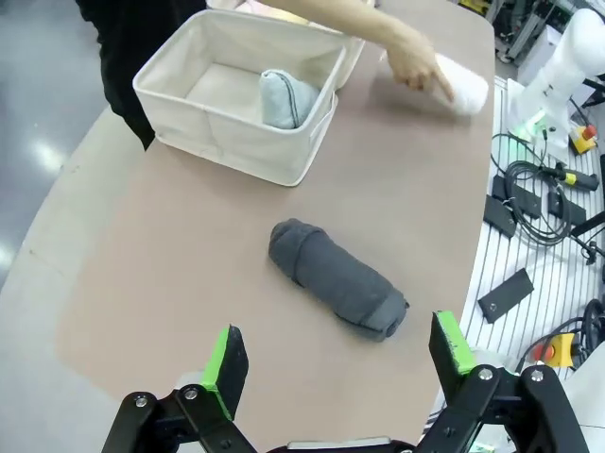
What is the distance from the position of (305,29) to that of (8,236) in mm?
1853

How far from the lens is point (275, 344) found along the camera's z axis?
466 millimetres

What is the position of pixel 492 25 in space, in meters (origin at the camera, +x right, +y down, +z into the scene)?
(1.409, -1.510, 1.906)

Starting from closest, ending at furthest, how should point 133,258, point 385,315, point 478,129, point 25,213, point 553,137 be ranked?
1. point 385,315
2. point 133,258
3. point 478,129
4. point 553,137
5. point 25,213

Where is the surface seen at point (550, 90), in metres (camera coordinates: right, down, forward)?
(0.650, -0.366, 0.667)

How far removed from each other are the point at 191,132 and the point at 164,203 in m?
0.12

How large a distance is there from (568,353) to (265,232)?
2.192 feet

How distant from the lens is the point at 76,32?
1916 mm

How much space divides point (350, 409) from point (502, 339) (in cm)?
39.8

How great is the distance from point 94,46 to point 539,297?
2.75 metres

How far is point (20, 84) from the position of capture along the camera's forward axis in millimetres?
1730

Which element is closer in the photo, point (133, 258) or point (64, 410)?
point (133, 258)

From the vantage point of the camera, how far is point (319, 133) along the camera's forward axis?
556 mm

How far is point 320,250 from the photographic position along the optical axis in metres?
0.44

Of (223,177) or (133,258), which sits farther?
(223,177)

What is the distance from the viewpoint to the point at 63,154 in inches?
60.76

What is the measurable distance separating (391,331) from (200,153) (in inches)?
15.91

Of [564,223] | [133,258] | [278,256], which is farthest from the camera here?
[564,223]

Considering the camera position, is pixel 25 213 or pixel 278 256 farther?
pixel 25 213

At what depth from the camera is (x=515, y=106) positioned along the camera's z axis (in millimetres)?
809

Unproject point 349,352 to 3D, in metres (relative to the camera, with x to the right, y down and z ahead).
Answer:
(0.070, 0.174, 0.466)

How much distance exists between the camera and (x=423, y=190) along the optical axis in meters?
0.56

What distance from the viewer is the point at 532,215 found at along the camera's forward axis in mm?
705
